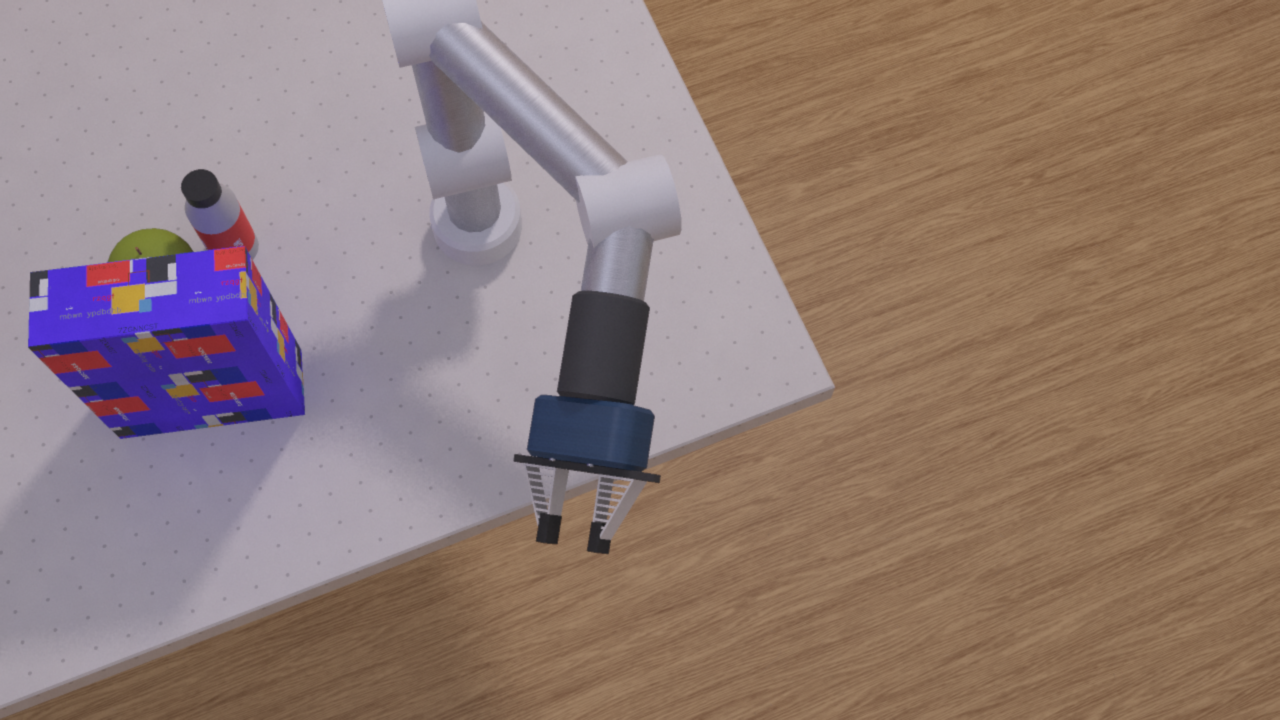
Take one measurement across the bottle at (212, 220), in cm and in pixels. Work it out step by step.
Physical size ≈ 4.2 cm
Endpoints: (195, 230), (240, 205)
Size in pixels = √((240 - 195)² + (230 - 205)²) = 51 px
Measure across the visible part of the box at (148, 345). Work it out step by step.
Physical size ≈ 19.1 cm
Endpoints: (40, 359), (289, 329)
Size in pixels = √((289 - 40)² + (359 - 329)²) = 251 px
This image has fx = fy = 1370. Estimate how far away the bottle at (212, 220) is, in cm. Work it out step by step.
Depth = focal length × physical size / size in pixels = 1370 × 4.2 / 51 = 112.8 cm
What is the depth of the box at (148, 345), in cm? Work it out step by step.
Depth = focal length × physical size / size in pixels = 1370 × 19.1 / 251 = 104.3 cm
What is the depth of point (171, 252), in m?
1.156
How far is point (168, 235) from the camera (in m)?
1.167
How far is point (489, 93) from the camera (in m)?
1.003
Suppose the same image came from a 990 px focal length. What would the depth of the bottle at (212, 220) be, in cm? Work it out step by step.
Depth = focal length × physical size / size in pixels = 990 × 4.2 / 51 = 81.5 cm
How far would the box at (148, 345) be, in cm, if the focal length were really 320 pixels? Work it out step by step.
Depth = focal length × physical size / size in pixels = 320 × 19.1 / 251 = 24.4 cm
